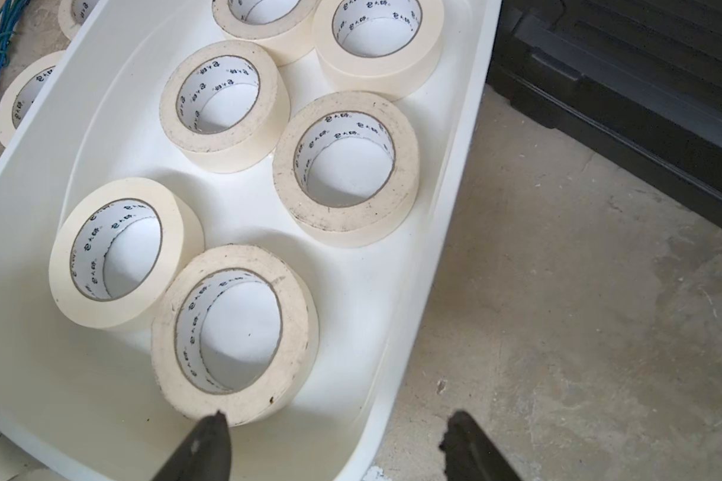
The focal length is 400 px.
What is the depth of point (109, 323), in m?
0.30
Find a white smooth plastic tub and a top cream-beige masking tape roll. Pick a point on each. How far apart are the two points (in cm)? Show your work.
White smooth plastic tub: pixel (59, 381), depth ~ 28.7 cm
Top cream-beige masking tape roll: pixel (225, 100), depth ~ 40.2 cm
Difference in the image plane ~ 23.5 cm
Depth difference = 40.2 - 28.7 = 11.5 cm
Total distance = sqrt(difference in the image plane**2 + depth difference**2) = sqrt(23.5**2 + 11.5**2) = 26.2 cm
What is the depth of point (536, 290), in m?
0.29
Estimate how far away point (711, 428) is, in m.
0.24
